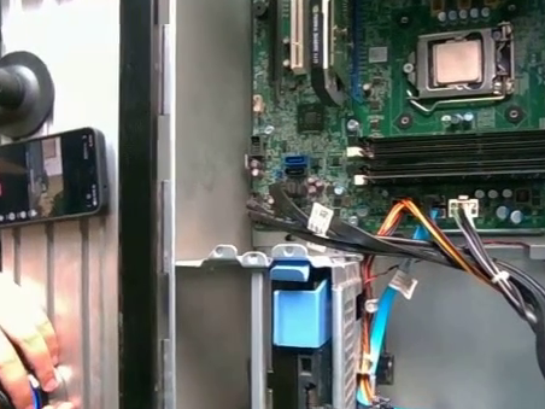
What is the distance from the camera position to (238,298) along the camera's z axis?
36.3 centimetres

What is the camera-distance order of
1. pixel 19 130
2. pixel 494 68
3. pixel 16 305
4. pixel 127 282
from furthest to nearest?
pixel 19 130 → pixel 16 305 → pixel 494 68 → pixel 127 282

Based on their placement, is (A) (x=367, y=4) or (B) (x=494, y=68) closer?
(B) (x=494, y=68)

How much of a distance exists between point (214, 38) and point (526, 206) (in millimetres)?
244

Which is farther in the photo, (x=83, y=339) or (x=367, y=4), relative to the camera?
(x=83, y=339)

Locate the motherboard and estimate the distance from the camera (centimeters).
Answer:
(438, 56), 34.1 centimeters

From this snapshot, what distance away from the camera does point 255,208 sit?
0.359 metres

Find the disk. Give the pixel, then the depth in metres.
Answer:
(299, 310), 0.220 metres

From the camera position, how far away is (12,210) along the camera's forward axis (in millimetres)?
476

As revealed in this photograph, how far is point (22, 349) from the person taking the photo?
433 millimetres

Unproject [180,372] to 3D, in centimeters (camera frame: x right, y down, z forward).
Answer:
(-5.4, 9.8, 27.8)

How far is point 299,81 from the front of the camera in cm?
38.0

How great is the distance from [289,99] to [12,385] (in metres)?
0.336

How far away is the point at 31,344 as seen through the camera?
17.12 inches

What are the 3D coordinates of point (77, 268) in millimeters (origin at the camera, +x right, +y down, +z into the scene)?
(-180, 60, 458)

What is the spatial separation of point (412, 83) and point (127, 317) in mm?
252

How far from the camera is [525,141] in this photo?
313 millimetres

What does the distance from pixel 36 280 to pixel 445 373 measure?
1.262 ft

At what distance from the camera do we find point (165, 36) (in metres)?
0.244
